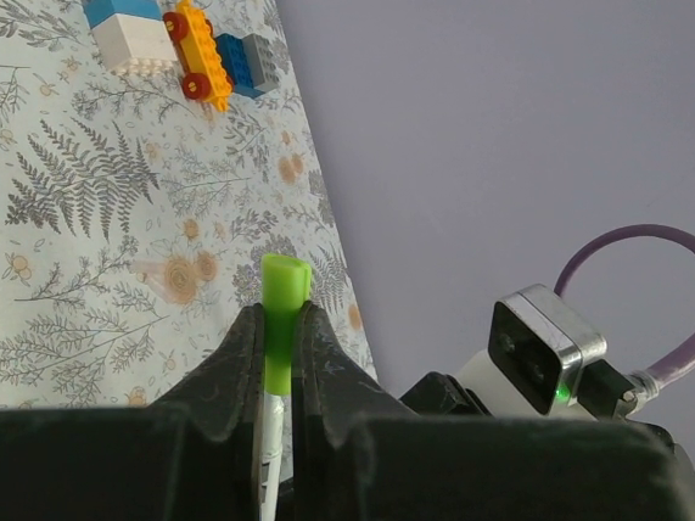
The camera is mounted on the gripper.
viewer distance to the spot at (584, 388): 22.2 cm
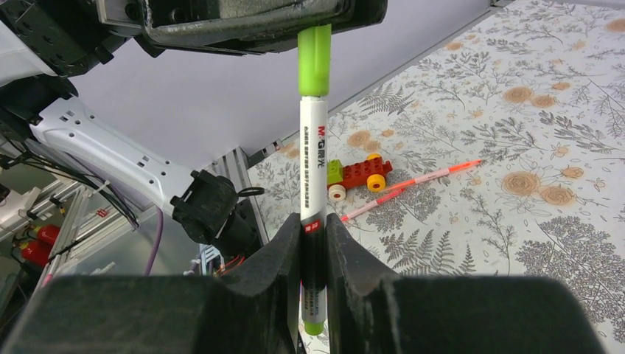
viewer distance to the spot at (106, 54): 24.0 cm
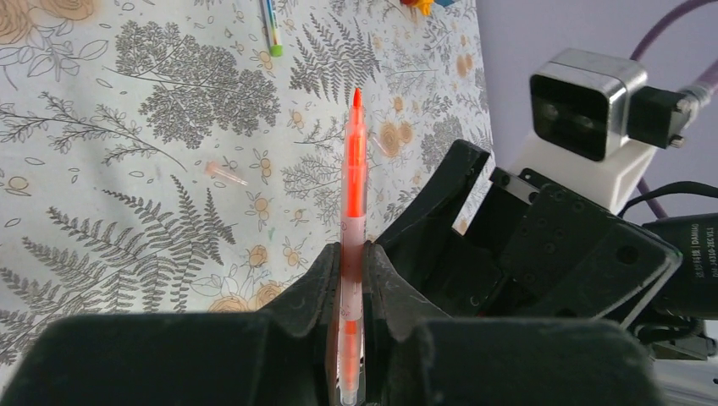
viewer distance to the spot at (241, 109): 30.4 cm
